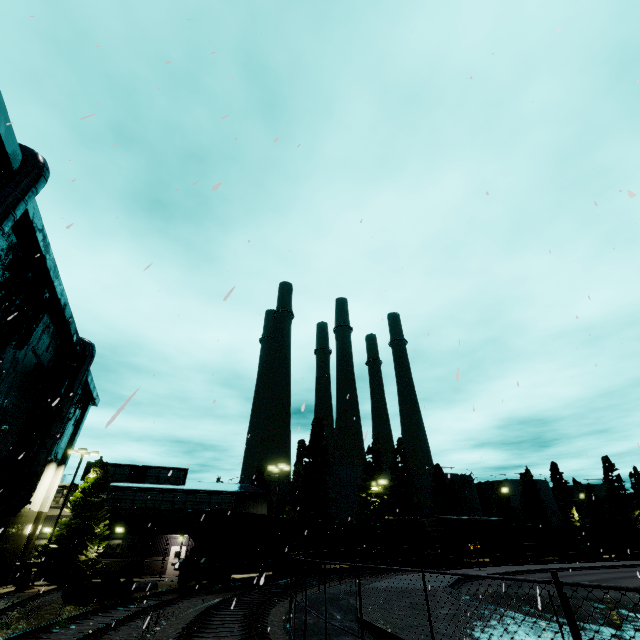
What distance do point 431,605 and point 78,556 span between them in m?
28.8

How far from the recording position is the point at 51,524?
30.3 m

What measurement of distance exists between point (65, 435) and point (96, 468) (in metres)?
4.29

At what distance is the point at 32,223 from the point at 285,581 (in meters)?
27.2

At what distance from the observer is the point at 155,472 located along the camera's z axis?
1512 inches

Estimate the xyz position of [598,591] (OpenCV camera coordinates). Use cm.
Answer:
(1769, 1725, 2033)

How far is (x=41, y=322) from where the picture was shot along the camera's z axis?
67.3 feet

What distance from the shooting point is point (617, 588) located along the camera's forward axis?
9.11 ft

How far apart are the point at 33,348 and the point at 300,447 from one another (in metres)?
42.6

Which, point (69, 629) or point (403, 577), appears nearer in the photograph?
point (69, 629)

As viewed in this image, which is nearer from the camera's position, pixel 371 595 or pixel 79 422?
pixel 371 595

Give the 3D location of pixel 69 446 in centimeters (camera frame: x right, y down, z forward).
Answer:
(-2440, 1232, 3117)

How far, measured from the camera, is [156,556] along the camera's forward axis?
3359 cm

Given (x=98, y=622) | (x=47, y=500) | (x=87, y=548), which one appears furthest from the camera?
(x=47, y=500)

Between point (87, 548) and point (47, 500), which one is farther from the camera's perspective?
point (47, 500)

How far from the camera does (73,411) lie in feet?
101

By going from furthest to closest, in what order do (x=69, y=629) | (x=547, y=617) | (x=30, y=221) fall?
(x=30, y=221) > (x=547, y=617) > (x=69, y=629)

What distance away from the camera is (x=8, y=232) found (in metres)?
15.3

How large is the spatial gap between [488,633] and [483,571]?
2879 centimetres

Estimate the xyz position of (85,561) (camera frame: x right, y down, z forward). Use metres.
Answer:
(-20.64, 21.26, 28.17)

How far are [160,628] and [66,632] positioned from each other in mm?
2952

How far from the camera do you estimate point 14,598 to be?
724 inches

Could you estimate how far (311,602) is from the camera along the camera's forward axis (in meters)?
16.8
